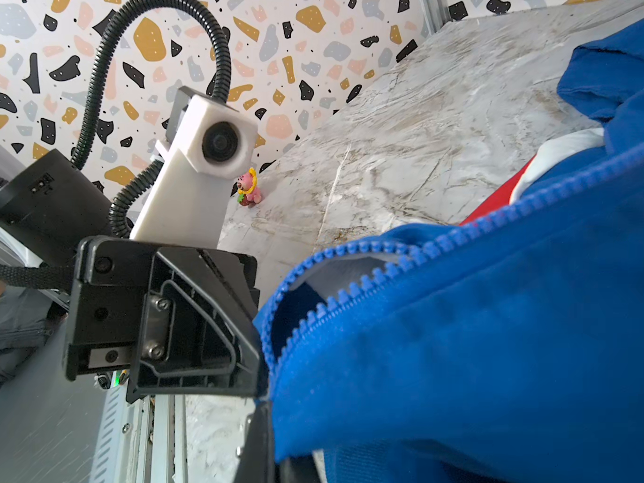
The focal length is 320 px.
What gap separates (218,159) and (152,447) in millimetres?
305

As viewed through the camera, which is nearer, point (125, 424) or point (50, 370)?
point (125, 424)

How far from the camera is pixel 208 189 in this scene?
0.164 meters

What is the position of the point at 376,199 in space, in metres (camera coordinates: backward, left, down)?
(-0.410, -0.065, -0.049)

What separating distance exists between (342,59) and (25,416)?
854 millimetres

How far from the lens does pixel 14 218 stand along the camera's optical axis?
6.19 inches

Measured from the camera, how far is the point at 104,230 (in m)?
0.192

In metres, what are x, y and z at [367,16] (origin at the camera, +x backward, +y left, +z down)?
(-0.679, -0.089, -0.443)

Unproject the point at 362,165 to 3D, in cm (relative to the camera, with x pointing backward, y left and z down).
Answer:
(-47.9, -5.5, -10.6)

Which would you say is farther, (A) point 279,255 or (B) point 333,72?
(B) point 333,72

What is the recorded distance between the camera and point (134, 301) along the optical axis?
148 mm

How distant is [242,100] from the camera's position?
2.113ft

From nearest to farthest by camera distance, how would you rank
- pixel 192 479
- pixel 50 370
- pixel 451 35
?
1. pixel 192 479
2. pixel 50 370
3. pixel 451 35

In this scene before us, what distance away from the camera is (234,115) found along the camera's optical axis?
15.3cm

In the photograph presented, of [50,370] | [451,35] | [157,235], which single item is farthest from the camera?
[451,35]

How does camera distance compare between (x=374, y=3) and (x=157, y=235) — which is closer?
(x=157, y=235)

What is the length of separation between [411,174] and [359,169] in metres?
0.088

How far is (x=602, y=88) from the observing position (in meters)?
0.311

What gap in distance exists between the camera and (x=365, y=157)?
0.492 metres

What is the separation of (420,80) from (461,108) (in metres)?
0.147

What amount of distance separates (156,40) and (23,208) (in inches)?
20.77

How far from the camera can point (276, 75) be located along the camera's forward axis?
0.653 meters

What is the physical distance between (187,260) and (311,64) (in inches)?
25.49
